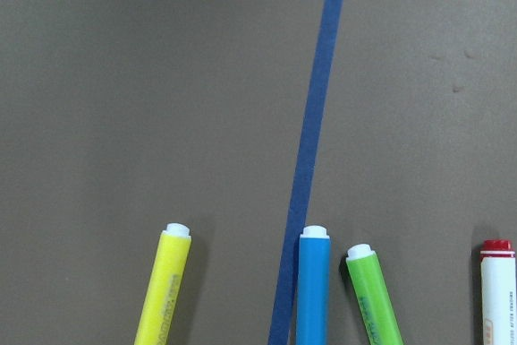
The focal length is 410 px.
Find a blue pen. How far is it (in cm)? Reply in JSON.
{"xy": [313, 253], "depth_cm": 20.3}
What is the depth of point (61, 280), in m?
0.224
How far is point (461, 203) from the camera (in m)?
0.219
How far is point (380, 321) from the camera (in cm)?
20.0
